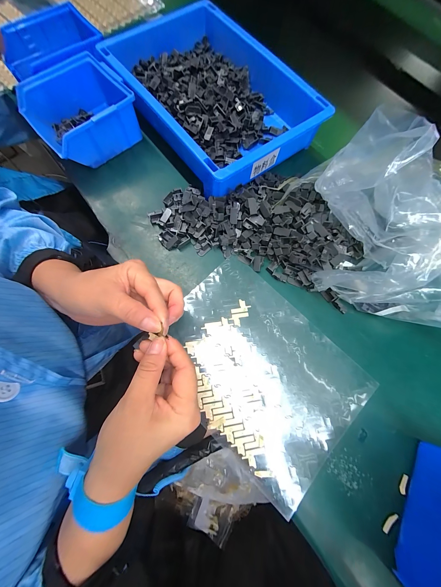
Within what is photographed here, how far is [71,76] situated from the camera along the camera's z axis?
31.6 centimetres

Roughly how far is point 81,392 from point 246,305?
0.22m

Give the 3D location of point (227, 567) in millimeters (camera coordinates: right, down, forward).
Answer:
(16, 618, 491)

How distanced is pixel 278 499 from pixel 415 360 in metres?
0.23

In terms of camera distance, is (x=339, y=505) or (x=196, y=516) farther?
(x=196, y=516)

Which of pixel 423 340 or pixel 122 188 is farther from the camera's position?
pixel 122 188

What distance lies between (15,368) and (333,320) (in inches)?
13.29

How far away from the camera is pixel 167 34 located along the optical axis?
380 mm

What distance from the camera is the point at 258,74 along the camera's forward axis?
348 millimetres

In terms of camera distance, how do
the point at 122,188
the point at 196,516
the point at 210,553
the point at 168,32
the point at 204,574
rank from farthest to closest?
the point at 196,516, the point at 210,553, the point at 204,574, the point at 168,32, the point at 122,188

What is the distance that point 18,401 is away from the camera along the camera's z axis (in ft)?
0.64

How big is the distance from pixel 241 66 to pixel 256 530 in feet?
3.31

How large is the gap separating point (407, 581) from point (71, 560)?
0.932ft

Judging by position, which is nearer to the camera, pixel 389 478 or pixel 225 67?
pixel 389 478

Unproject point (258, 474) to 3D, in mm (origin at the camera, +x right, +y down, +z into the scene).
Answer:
(41, 196, 235)

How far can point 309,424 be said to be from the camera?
0.26 meters

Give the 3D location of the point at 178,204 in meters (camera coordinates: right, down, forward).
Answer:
(-0.063, -0.132, 0.324)

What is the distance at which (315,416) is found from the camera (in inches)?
10.20

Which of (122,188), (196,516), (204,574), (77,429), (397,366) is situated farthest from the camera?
(196,516)

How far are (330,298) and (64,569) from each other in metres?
0.35

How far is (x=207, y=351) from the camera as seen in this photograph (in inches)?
10.80

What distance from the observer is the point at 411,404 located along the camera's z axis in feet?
0.86

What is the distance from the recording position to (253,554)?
0.51 meters
